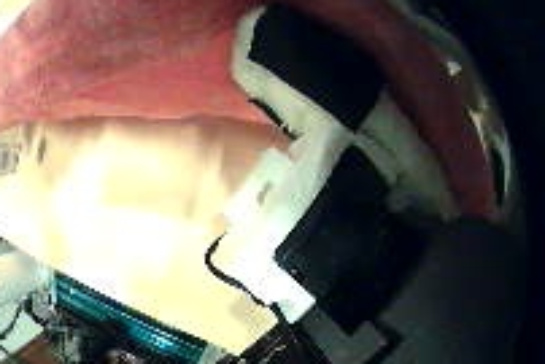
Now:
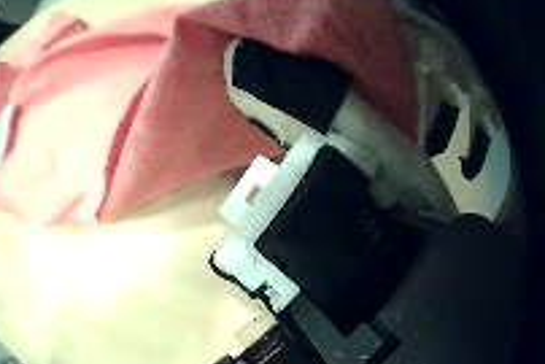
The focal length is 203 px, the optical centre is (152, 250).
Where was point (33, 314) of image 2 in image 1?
[136, 180]
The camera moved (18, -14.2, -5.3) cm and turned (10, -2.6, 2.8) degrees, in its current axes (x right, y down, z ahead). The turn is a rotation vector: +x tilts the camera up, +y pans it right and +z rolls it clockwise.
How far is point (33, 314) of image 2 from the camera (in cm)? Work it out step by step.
In image 1: (136, 180)
Lens distortion: too large to triangulate
Depth ≈ 29.0 cm
